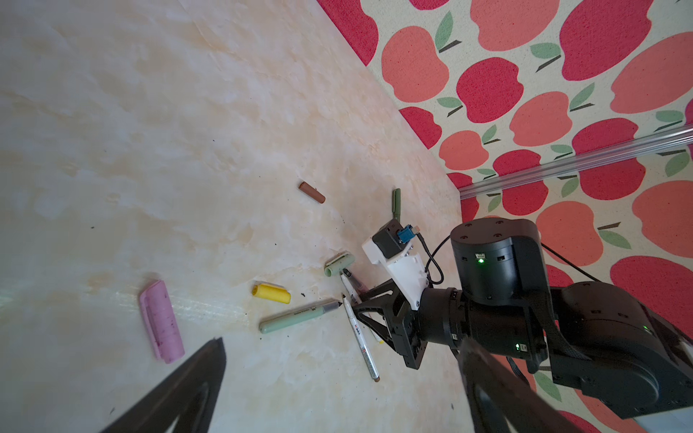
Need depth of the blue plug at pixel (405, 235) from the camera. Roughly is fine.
289mm
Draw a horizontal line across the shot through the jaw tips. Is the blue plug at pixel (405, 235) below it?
no
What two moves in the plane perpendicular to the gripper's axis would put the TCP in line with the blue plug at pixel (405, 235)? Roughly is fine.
79mm right; 66mm down
